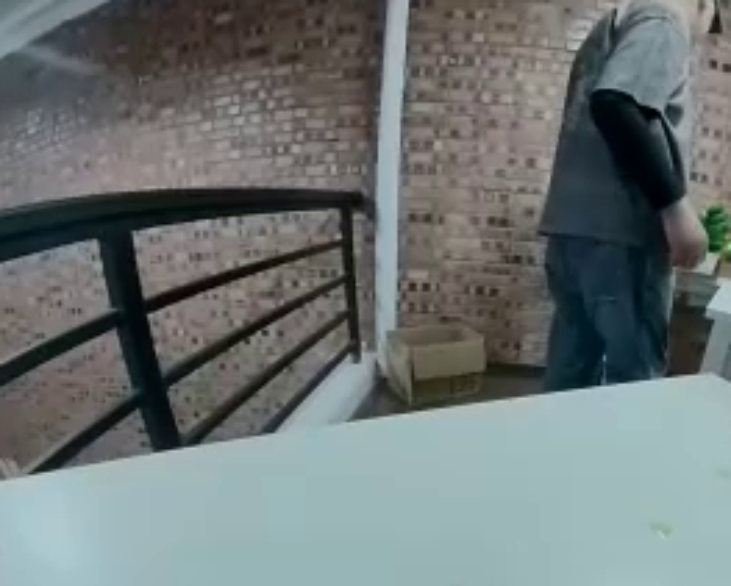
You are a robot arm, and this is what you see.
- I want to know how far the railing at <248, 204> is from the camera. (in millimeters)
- Close to 1300 mm.
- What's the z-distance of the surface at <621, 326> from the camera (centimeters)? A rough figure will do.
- The camera is 92 cm from the surface at <621, 326>.
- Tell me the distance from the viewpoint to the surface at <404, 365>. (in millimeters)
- I'd say 1976 mm.
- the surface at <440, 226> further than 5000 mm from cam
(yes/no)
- no
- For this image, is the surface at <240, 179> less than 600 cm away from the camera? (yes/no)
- yes
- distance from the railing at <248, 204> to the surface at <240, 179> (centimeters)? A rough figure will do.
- It comes to 132 cm.
